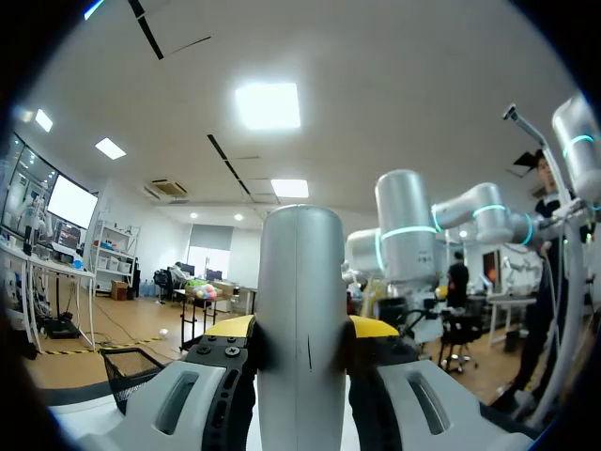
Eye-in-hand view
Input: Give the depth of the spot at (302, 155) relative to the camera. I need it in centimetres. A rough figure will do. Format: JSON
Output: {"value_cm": 257}
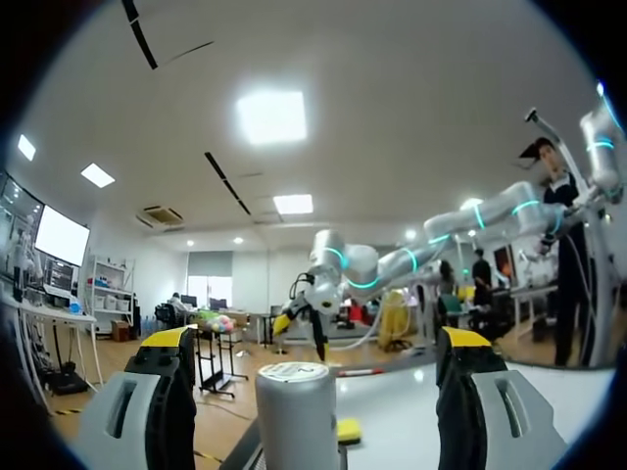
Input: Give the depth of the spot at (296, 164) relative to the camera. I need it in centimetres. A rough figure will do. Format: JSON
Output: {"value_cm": 249}
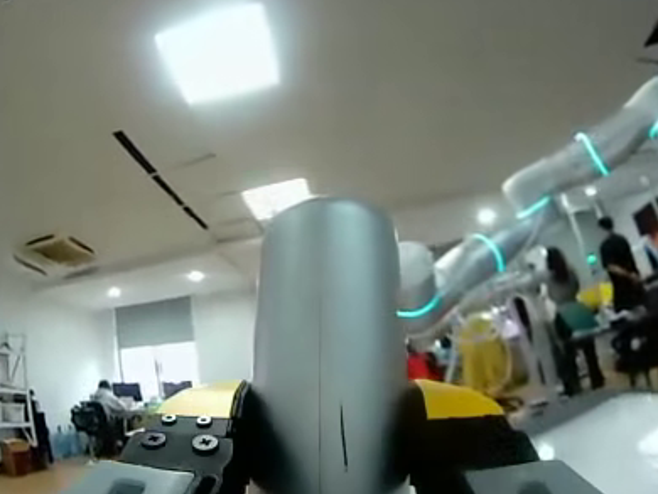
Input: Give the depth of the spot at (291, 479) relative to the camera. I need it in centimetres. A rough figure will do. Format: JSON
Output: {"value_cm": 8}
